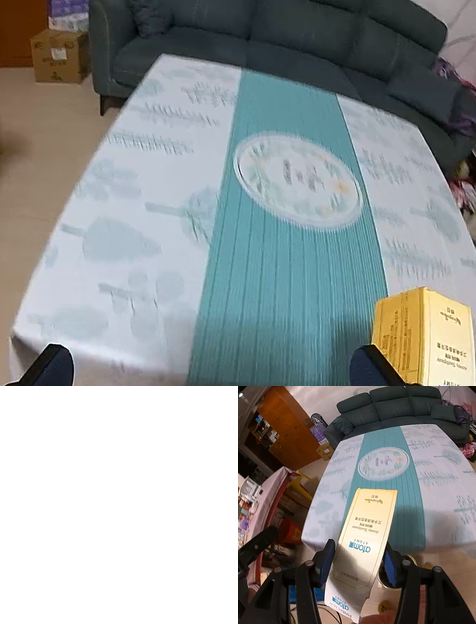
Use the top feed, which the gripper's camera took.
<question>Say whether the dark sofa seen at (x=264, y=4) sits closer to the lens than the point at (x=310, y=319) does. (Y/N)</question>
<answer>N.</answer>
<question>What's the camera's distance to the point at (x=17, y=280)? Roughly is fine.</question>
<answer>The camera is 3 feet from the point at (x=17, y=280).</answer>
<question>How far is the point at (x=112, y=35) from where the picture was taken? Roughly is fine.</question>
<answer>About 4 feet from the camera.</answer>
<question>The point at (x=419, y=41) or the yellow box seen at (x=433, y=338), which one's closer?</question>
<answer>Closer: the yellow box seen at (x=433, y=338)</answer>
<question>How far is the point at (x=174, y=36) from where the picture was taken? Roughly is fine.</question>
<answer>I'd say 5 feet.</answer>
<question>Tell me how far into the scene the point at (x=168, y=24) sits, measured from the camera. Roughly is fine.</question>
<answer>It's roughly 5 feet from the lens.</answer>
